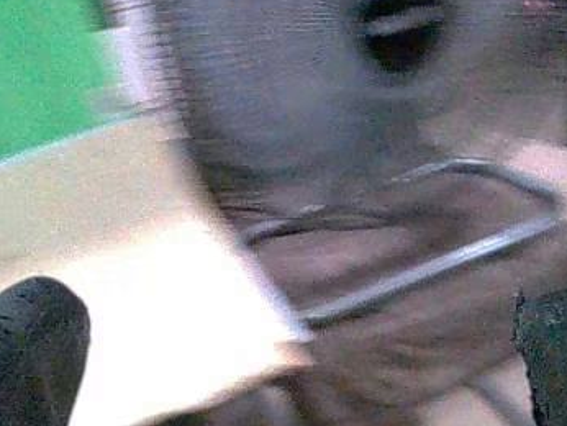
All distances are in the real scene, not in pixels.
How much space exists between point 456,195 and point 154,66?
40.5 cm

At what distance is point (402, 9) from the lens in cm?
59.6

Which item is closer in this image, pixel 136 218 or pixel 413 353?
pixel 136 218

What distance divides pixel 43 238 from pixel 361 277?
0.437m

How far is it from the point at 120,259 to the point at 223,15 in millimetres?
309

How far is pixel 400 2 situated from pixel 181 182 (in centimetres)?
30.3

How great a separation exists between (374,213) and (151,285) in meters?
0.493

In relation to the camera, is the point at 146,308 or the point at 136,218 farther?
the point at 136,218

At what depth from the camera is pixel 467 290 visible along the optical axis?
70.2cm

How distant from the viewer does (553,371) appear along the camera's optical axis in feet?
0.294

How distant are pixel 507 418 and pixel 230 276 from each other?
31.82 inches

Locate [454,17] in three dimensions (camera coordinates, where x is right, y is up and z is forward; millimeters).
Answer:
(151, 173, 609)

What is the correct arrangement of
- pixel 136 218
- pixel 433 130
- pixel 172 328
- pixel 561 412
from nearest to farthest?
pixel 561 412 < pixel 172 328 < pixel 136 218 < pixel 433 130

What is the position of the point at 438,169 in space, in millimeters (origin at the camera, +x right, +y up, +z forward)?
(164, 45, 721)

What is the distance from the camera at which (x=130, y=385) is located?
9.69 inches

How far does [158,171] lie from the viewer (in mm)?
419

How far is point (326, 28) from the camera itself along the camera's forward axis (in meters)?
0.589

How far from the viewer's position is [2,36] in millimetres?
483

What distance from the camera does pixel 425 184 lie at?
28.93 inches

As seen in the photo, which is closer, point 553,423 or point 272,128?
point 553,423

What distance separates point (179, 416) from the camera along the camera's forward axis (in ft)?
0.778

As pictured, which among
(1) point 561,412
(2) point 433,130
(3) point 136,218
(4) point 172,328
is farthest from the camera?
(2) point 433,130

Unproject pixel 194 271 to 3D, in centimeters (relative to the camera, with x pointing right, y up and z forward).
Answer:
(-4.2, -2.8, 30.9)
